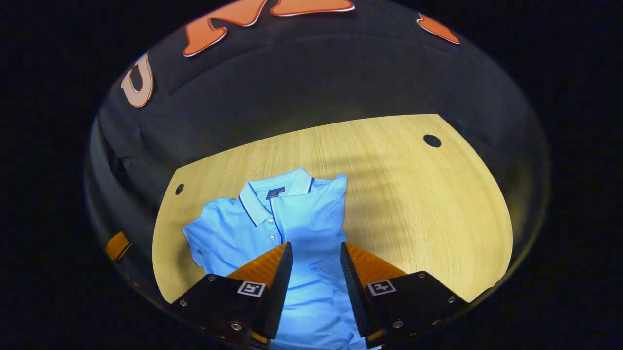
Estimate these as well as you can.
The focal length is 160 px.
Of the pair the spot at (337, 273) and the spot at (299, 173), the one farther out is the spot at (299, 173).
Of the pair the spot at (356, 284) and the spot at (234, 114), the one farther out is the spot at (234, 114).
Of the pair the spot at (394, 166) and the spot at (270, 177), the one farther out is the spot at (270, 177).
